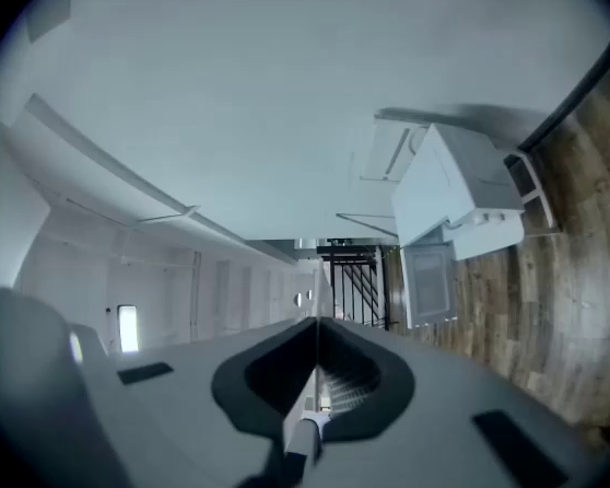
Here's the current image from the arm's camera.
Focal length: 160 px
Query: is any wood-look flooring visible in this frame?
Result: Yes, there is.
Query: Checking: how far is the spot at pixel (207, 190) from my camera right now? Roughly is fine. Answer in a sentence.
Result: From the viewpoint of this photo, the spot at pixel (207, 190) is 1.0 m away.
Query: Looking at this photo, what's the depth of the spot at pixel (363, 97)? Roughly is fine. Answer in a sentence.
Result: Along the camera's viewing axis, the spot at pixel (363, 97) is 0.4 m out.
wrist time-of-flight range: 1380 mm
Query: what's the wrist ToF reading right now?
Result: 1380 mm
Query: What is the Euclidean distance between the spot at pixel (207, 190) and the point @ (450, 189)? Roughly is fine. Answer in a sentence.
Result: A string stretched from the spot at pixel (207, 190) to the point @ (450, 189) would measure 1.2 m.
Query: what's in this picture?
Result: A sideways wide-angle wrist view of a room with a large pale wall, a white boxy appliance with knobs and an open door, and the gripper in the foreground.
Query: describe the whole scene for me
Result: The view is rotated sideways, with a big pale wall across the middle and brown wood-look floor on the right. A white boxy unit with knobs and an open door stands by the wall, and a black metal railing or frame is in the background. The gripper fills the bottom of the image, and a bright light shows on the left.
Query: Find the distance between the point @ (450, 189) and the camera. Roughly is fine. Answer in a sentence.
Result: Along the camera's viewing axis, the point @ (450, 189) is 0.3 m out.
